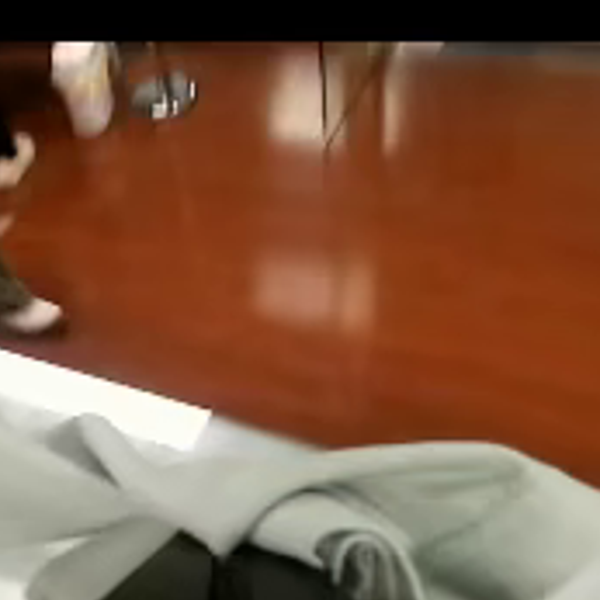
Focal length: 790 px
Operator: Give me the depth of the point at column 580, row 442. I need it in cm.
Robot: The depth is 89 cm.
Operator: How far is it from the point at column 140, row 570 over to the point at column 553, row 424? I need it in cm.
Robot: About 83 cm.
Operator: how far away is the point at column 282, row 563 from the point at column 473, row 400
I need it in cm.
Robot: Roughly 83 cm in a straight line.
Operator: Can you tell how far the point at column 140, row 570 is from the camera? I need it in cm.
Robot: Looks like 15 cm.
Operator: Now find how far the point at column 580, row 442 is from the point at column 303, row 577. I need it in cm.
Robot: Looks like 81 cm.
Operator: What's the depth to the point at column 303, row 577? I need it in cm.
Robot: I'd estimate 15 cm.
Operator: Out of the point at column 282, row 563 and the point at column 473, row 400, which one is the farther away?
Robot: The point at column 473, row 400, I'd say.
